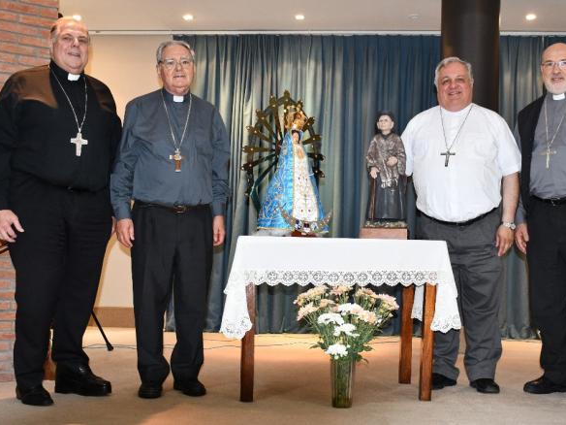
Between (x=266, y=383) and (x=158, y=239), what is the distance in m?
1.11

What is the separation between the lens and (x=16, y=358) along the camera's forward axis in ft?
11.7

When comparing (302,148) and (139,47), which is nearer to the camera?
(302,148)

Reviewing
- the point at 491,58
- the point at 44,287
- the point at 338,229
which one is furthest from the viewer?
the point at 338,229

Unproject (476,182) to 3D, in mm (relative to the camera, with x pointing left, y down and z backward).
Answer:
(-1043, -160, -3990)

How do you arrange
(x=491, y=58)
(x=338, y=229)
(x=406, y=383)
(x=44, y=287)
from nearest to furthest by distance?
(x=44, y=287) → (x=406, y=383) → (x=491, y=58) → (x=338, y=229)

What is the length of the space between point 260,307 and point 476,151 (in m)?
3.76

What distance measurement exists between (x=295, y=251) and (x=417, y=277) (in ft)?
2.06

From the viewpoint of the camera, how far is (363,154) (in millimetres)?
7454

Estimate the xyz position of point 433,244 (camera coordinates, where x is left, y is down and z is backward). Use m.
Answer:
(-0.75, 0.16, -3.70)

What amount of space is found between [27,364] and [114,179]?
0.98 metres

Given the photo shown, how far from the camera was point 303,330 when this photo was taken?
7306 mm

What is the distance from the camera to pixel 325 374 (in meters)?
4.66

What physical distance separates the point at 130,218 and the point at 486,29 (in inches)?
132

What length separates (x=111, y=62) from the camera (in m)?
7.86

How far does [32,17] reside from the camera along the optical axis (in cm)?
444

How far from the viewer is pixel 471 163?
13.1 ft

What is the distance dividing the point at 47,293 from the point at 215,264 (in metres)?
3.86

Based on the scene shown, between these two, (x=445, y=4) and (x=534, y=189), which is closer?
(x=534, y=189)

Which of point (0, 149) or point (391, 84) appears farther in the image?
point (391, 84)

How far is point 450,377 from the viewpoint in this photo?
163 inches

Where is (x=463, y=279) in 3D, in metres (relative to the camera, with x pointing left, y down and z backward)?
(-1.00, 0.37, -4.11)

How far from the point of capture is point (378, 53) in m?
7.53
